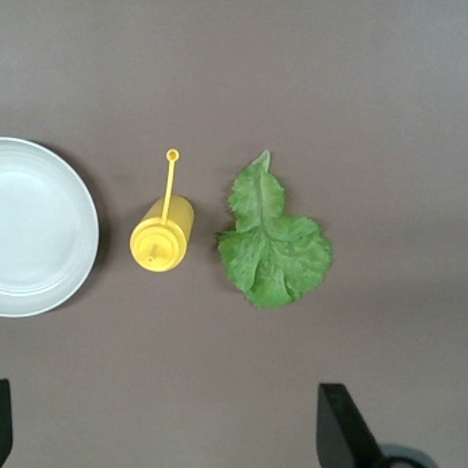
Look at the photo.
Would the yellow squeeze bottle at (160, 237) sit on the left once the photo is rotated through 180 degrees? no
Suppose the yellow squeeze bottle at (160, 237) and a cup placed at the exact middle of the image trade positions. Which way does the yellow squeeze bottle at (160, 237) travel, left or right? right
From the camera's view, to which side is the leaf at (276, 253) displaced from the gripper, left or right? right
